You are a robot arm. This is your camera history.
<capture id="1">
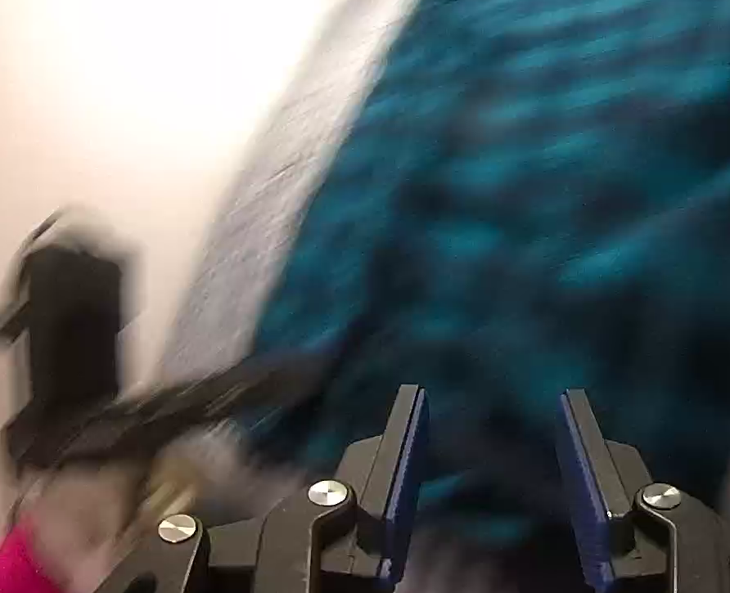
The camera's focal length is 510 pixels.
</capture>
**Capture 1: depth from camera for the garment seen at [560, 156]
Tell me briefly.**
The garment seen at [560, 156] sits about 26.8 cm away.

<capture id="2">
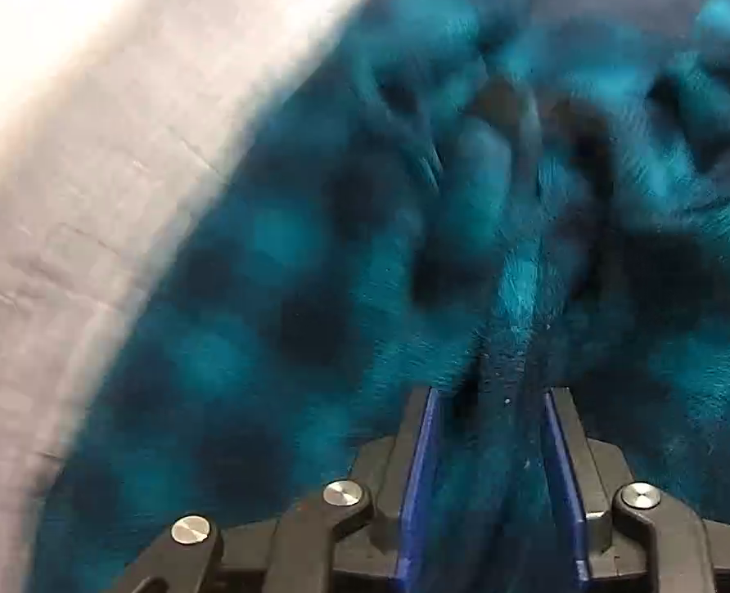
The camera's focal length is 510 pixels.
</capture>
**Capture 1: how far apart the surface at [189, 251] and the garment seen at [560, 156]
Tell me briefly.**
Roughly 63.7 cm in a straight line.

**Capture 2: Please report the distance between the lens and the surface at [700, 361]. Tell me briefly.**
13.2 cm.

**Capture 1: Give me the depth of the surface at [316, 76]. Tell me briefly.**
It's about 72.4 cm away.

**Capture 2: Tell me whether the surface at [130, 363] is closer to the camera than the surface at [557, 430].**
No

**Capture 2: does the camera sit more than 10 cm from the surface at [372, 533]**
No

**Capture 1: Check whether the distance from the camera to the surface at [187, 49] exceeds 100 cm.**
No

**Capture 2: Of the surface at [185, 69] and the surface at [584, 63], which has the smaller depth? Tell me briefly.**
That's the surface at [584, 63].

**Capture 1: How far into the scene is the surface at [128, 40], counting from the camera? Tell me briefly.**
64.2 cm from the camera.

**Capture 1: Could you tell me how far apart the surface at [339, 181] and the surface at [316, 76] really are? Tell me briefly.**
Straight line: 37.6 cm.

